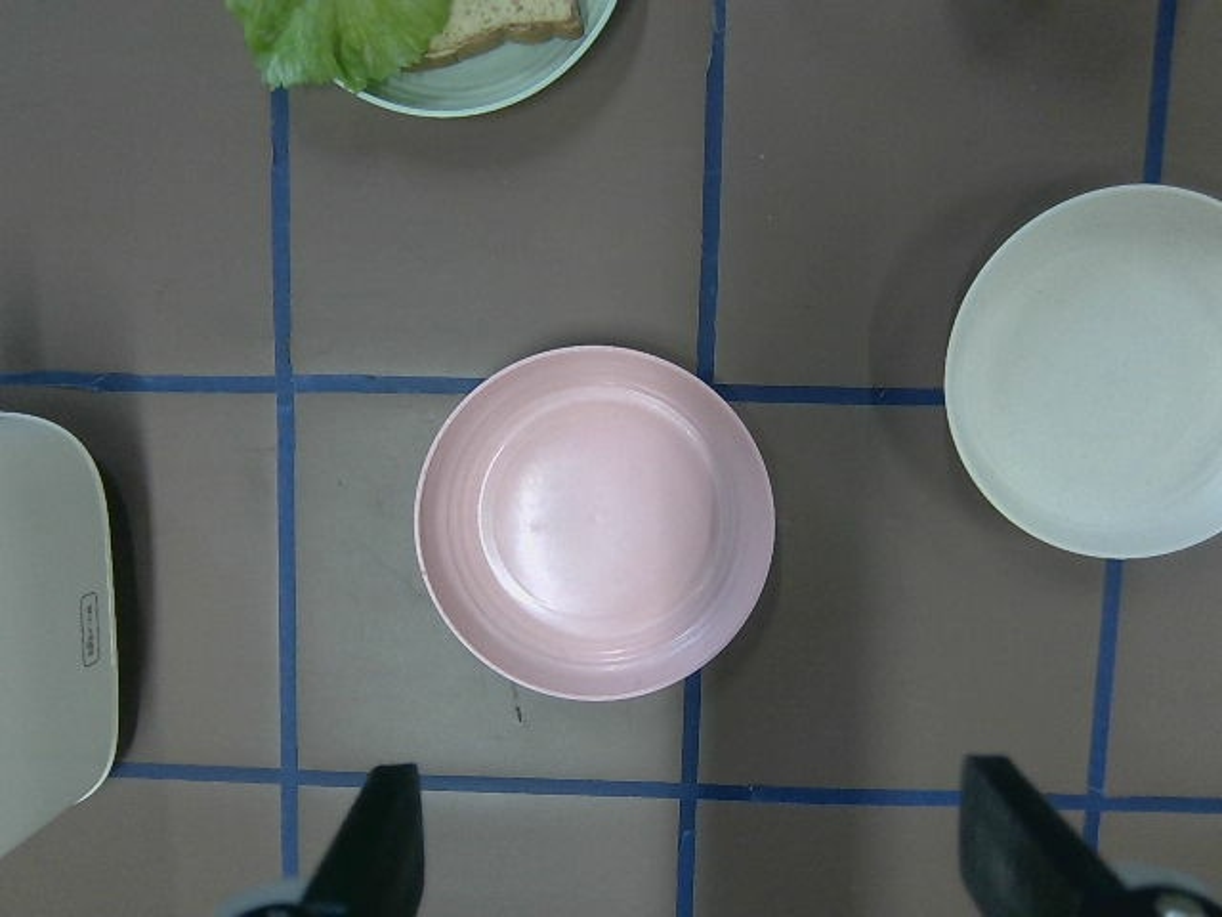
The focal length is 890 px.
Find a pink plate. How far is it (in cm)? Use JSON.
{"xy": [594, 520], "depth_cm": 51.6}
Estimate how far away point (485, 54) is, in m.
0.483
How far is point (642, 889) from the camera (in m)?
0.542
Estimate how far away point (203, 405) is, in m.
0.515
